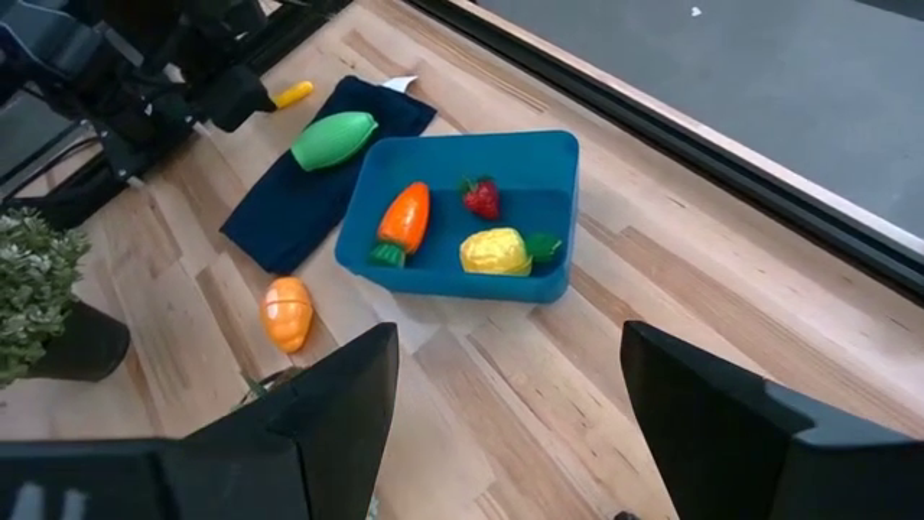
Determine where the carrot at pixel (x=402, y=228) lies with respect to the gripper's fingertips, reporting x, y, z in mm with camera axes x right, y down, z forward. (-70, -46, 297)
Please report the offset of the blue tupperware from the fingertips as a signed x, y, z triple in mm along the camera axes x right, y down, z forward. (37, -103, 285)
